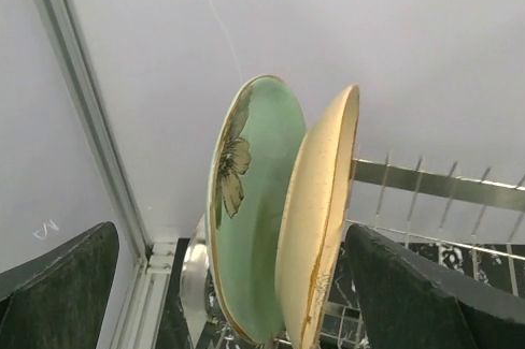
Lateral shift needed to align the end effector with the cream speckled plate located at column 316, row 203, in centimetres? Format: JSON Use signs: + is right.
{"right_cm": 4.2}
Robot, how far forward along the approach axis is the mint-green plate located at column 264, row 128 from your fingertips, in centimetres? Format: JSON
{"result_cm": 15.9}
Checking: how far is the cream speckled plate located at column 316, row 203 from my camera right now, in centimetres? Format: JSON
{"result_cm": 22.2}
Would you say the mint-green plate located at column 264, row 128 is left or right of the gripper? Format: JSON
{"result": "right"}
